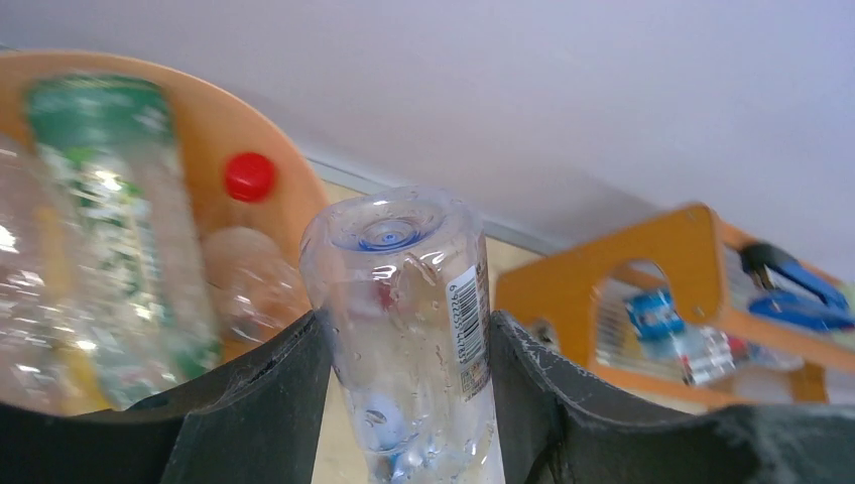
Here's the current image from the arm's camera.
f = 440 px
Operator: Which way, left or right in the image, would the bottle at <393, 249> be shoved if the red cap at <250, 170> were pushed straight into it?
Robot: right
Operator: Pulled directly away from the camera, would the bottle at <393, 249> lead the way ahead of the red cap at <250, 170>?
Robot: no
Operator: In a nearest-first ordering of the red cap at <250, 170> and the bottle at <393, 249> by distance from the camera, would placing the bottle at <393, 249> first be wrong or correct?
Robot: correct
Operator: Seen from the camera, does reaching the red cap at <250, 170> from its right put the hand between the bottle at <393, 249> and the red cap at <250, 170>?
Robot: yes
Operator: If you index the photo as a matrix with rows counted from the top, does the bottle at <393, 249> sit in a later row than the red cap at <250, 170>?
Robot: yes
